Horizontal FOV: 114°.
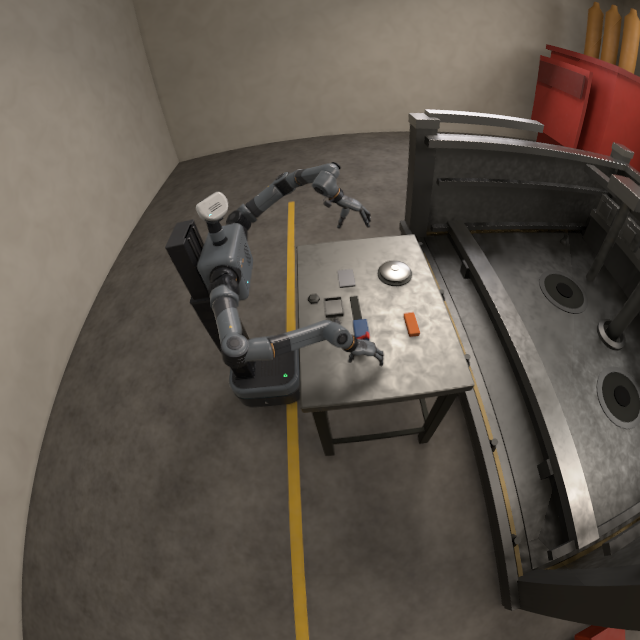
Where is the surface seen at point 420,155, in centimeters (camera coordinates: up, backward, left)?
(133.2, -229.7, -81.4)

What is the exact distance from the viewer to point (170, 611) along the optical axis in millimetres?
1211

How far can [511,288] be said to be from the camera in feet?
7.939

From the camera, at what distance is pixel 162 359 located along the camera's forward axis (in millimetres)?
2419

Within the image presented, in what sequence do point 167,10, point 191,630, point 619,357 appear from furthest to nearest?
point 167,10 > point 619,357 > point 191,630

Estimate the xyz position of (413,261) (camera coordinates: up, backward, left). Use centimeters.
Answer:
(31.2, -165.3, -49.8)

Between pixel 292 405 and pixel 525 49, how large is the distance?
7.143 metres

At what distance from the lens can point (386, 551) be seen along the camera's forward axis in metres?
1.433

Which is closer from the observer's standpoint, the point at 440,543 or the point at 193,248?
the point at 193,248

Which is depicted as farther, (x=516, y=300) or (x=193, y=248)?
(x=516, y=300)

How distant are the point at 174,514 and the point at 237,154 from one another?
5504mm

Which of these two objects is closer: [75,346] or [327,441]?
[327,441]

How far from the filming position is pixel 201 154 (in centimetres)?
536.6

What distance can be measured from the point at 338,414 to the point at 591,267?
2.703 m

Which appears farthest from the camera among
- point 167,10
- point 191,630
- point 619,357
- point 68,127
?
point 167,10

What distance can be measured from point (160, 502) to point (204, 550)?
0.439 metres

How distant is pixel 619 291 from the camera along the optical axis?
226.3cm

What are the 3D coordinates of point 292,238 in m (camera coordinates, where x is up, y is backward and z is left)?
(0.837, -3.237, 0.282)

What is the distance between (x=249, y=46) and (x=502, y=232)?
481.8 cm

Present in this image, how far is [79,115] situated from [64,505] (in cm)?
397.0

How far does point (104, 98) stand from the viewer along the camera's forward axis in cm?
286.9

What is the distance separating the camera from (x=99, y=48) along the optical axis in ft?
8.084

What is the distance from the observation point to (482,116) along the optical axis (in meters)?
2.034
